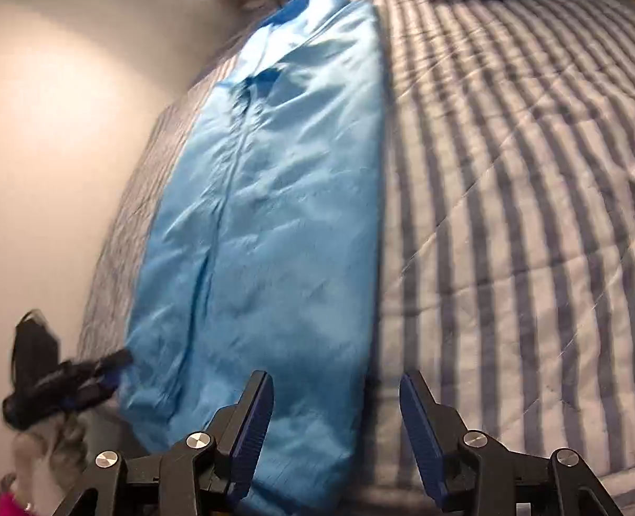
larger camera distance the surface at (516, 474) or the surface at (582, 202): the surface at (582, 202)
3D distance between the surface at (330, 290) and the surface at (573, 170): 16.7 cm
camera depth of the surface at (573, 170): 14.3 cm
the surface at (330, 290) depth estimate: 20.4 cm
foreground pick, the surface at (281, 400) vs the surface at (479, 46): the surface at (281, 400)
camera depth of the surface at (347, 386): 17.1 cm
